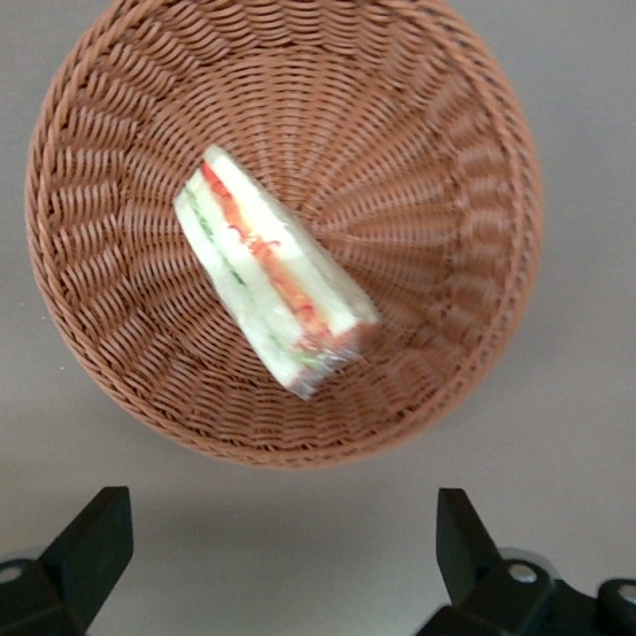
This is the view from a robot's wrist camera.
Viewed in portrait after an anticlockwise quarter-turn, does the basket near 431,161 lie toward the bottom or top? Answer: top
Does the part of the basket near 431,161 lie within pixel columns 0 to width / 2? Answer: no
